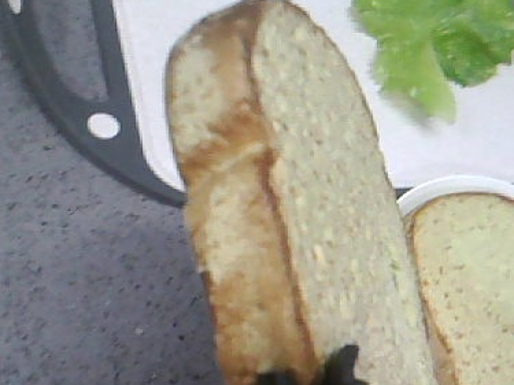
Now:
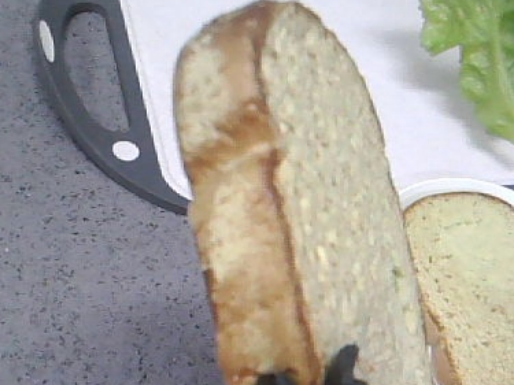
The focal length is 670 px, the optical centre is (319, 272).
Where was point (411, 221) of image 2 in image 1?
[422, 225]
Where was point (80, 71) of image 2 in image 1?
[51, 22]
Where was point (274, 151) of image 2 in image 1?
moved
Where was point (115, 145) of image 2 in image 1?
[92, 119]
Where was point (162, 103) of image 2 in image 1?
[147, 67]
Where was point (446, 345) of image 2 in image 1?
[453, 370]
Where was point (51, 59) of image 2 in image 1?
[17, 10]
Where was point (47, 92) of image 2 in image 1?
[11, 47]
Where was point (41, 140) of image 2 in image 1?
[4, 106]
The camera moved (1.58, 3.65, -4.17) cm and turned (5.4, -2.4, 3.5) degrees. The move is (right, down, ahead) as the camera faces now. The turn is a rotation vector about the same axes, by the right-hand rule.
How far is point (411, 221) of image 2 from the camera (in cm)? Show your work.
Same point in image 1: (422, 225)
Lens distortion: small
Without the rotation = (422, 225) rotated by (-5.4, 2.4, -3.5) degrees = (449, 281)
Parallax in y = 281 − 221 = 60 px
Pixels from centre = 281 − 272 = 9 px
Depth = (focal length × move down − pixels from centre × move ahead) / parallax = (670 × 3.65 − 9 × (-4.17)) / 60 = (2445.5 − (-37.53)) / 60 = 2483.03 / 60 = 41.4 cm
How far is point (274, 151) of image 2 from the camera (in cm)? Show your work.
Same point in image 1: it moved, so can't triangulate
Depth ≈ 12.3 cm
